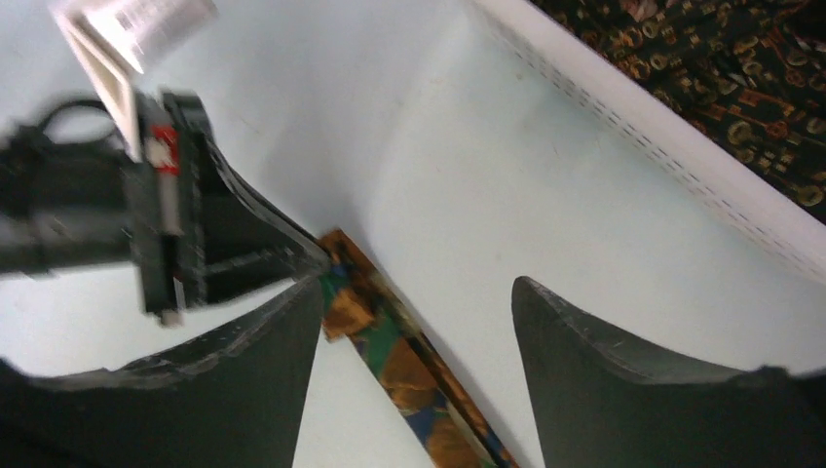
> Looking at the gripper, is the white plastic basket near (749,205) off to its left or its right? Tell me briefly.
For alignment with the white plastic basket near (749,205), the direction of travel is right.
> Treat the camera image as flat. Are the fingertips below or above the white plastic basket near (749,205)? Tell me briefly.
The fingertips appear below the white plastic basket near (749,205) in the camera image.
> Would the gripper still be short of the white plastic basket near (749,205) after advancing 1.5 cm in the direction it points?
yes
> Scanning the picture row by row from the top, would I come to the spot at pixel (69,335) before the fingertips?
No.
